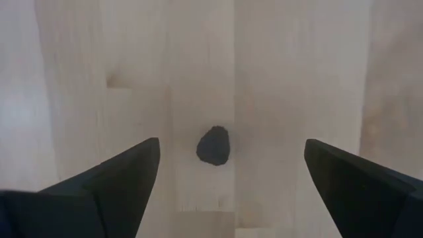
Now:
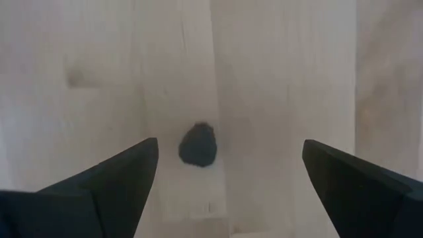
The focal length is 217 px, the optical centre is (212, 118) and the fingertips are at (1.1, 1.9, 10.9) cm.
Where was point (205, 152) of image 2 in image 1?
[219, 152]
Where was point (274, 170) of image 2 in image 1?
[280, 172]
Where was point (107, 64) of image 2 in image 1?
[140, 69]
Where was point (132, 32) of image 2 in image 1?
[164, 41]
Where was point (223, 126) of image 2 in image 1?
[237, 128]
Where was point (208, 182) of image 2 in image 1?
[220, 180]
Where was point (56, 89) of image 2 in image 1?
[96, 89]
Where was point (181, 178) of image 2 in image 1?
[197, 174]
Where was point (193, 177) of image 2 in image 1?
[207, 174]
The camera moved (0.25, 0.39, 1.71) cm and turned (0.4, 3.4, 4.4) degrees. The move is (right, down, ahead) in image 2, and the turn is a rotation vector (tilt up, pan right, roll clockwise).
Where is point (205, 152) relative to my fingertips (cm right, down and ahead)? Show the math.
Same point in image 1: (219, 152)
Lens distortion: small
Corrected for the turn = (219, 152) rotated by (-0.4, -3.4, -4.4) degrees = (209, 153)
Shift in x = 209 - 205 = 4 px, too small to triangulate
Estimated depth ≈ 14.4 cm
Right of the camera = (x - centre x) * depth / focal length = (205 - 212) * 14.4 / 217 = -0.5 cm
Down from the camera = (y - centre y) * depth / focal length = (152 - 118) * 14.4 / 217 = 2.3 cm
Offset = (right, down, depth) - fingertips = (-0.5, 2.3, 14.4) - (1.1, 1.9, 10.9) = (-1.6, 0.4, 3.5) cm
Between the fingers? no
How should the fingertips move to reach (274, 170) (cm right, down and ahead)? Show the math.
Same point in image 1: (280, 172)
Lens distortion: small
Corrected for the turn = (280, 172) rotated by (-0.4, -3.4, -4.4) degrees = (270, 168)
Shift in x = 270 - 274 = -4 px, too small to triangulate
Estimated depth ≈ 14.8 cm
Right of the camera = (x - centre x) * depth / focal length = (274 - 212) * 14.8 / 217 = 4.2 cm
Down from the camera = (y - centre y) * depth / focal length = (170 - 118) * 14.8 / 217 = 3.5 cm
Offset = (right, down, depth) - fingertips = (4.2, 3.5, 14.8) - (1.1, 1.9, 10.9) = (3.1, 1.6, 3.9) cm
Between the fingers? no
